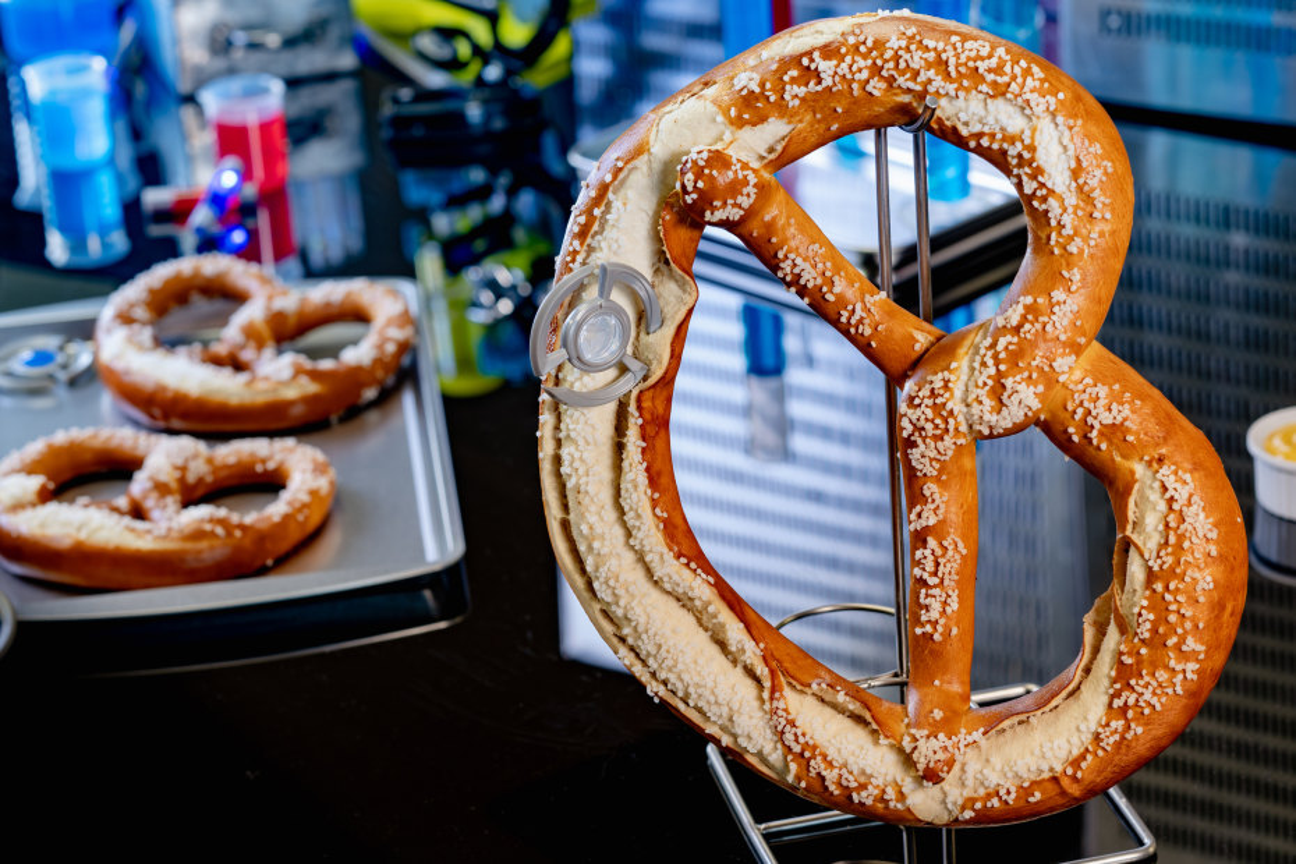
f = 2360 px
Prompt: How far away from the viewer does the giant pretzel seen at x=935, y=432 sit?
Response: 84.7 cm.

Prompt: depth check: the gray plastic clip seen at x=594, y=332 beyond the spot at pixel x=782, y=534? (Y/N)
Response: N.

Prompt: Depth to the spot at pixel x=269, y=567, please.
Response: 114.9 cm.

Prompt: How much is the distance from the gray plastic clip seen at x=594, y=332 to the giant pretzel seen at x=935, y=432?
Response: 12.8 cm.

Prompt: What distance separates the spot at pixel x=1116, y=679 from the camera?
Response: 86.1 cm.

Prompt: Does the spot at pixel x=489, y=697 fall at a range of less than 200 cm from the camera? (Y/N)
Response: Y.

